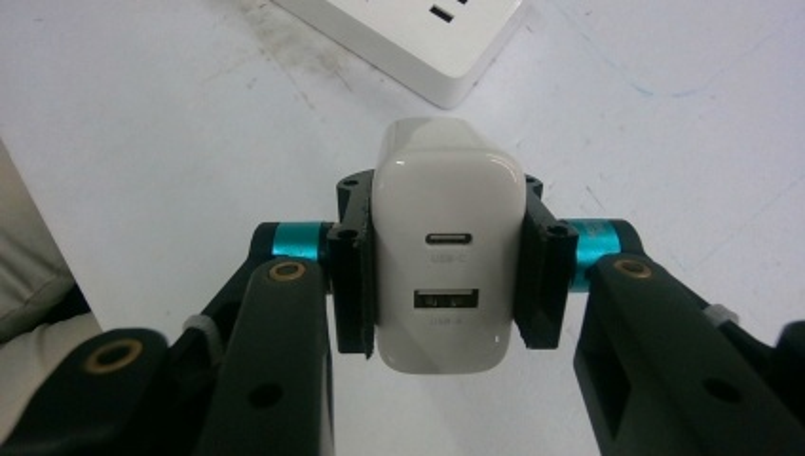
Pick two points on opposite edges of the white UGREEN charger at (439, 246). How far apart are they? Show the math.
Real span ≈ 3.2 cm
Endpoints: (376, 246), (517, 246)
Span in the image = 517 - 376 = 141 px
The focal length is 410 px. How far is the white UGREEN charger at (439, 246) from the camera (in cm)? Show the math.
Distance from the camera = focal length × real span / span in the image = 410 × 3.2 / 141 = 9.3 cm
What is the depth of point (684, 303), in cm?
6.6
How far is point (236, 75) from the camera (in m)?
0.228
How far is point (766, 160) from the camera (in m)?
0.229
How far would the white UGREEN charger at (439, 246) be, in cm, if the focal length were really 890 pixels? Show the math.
Distance from the camera = focal length × real span / span in the image = 890 × 3.2 / 141 = 20.2 cm
